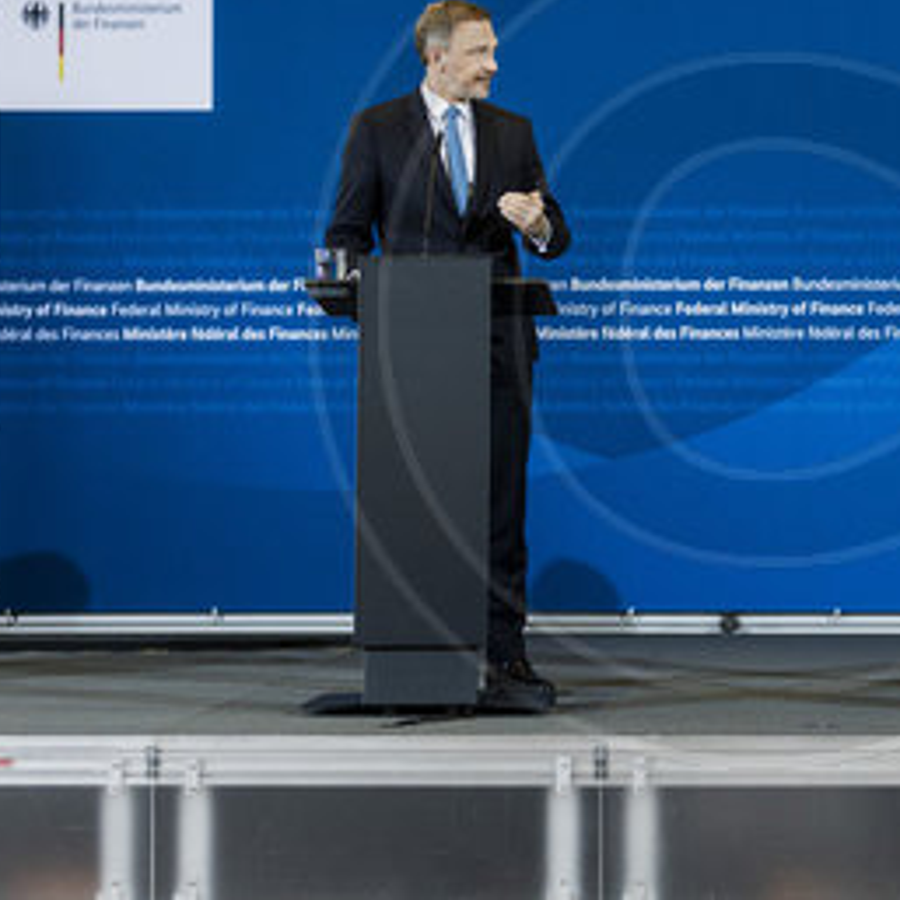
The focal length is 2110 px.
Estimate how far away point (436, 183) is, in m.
5.379
